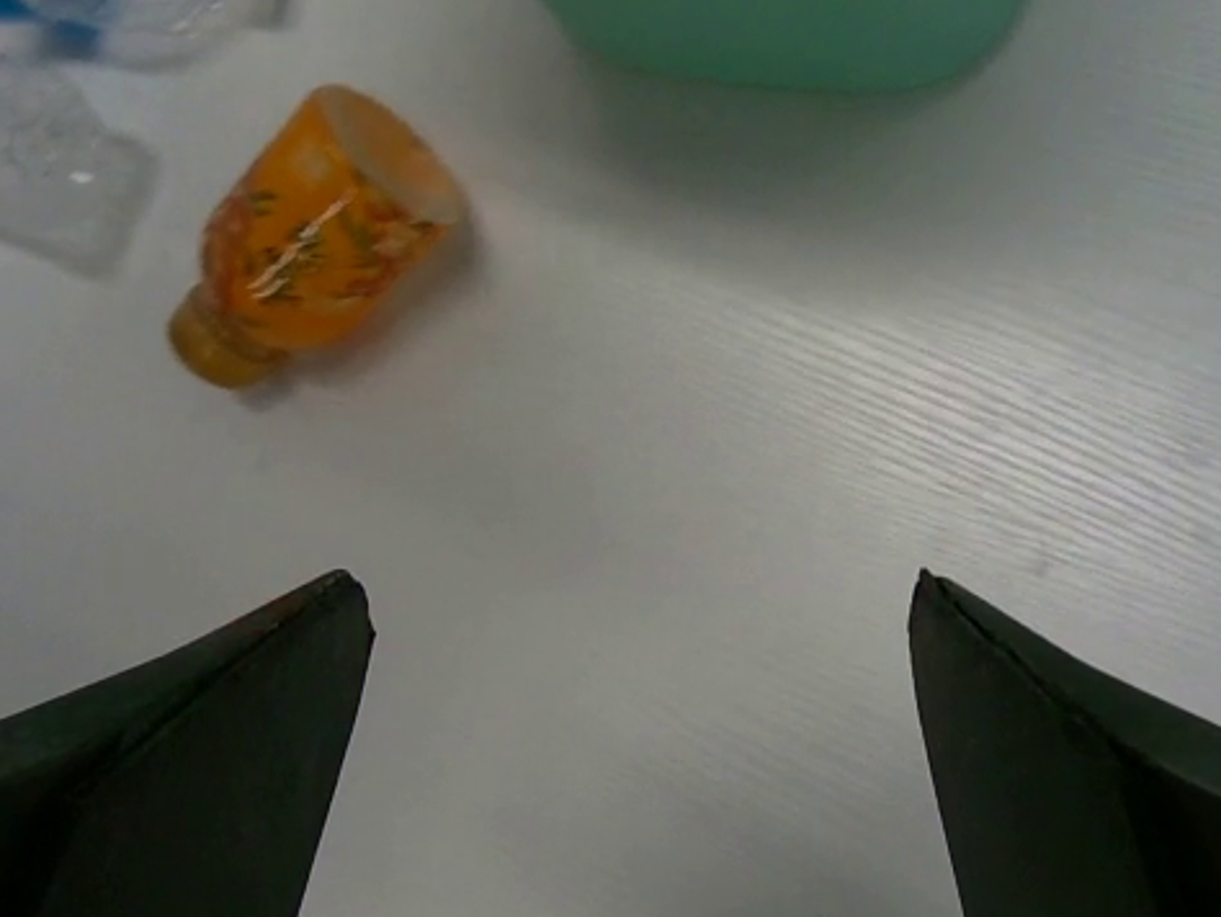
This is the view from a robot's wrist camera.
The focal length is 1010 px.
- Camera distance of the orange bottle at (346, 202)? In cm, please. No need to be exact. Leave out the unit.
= 33
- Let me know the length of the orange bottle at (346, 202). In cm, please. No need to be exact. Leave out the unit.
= 12
